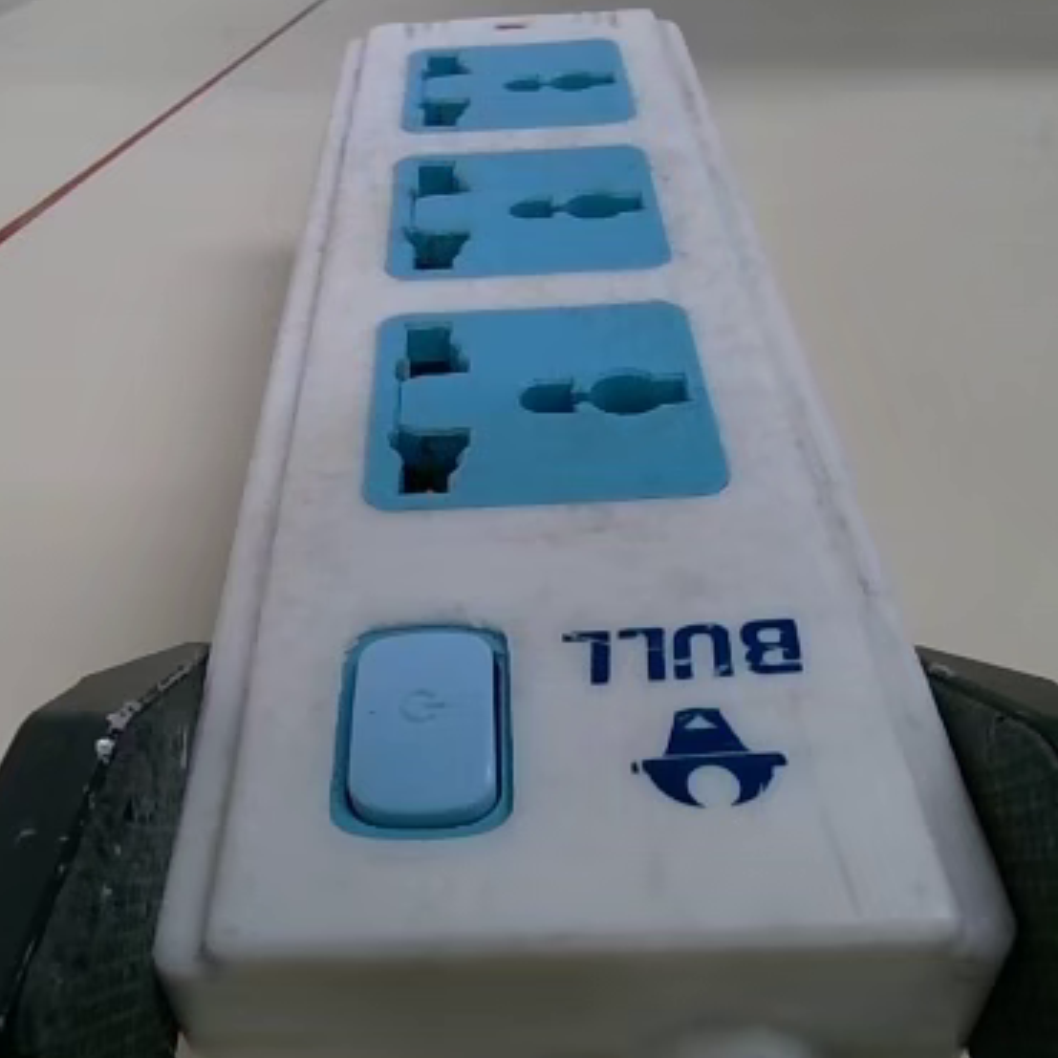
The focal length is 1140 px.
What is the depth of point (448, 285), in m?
0.129
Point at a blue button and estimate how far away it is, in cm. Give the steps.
Position in the image: (428, 683)
Edges: (348, 729), (497, 729)
Size in the image = 497 − 348 = 149 px
Actual size ≈ 1.1 cm
Depth = focal length × actual size / size in the image = 1140 × 1.1 / 149 = 8.4 cm
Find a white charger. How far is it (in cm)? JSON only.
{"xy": [580, 838], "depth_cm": 7.6}
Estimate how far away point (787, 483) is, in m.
0.100
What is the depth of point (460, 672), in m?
0.085
